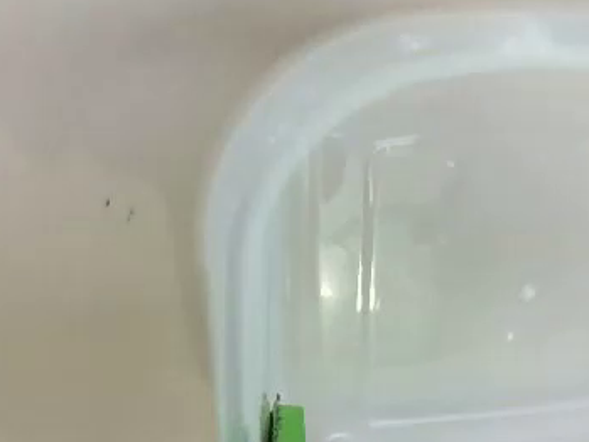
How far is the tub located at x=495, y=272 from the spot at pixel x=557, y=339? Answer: ~4.3 cm
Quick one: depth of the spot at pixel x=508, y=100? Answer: ~18.3 cm
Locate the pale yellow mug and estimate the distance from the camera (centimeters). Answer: There isn't a pale yellow mug in this view.
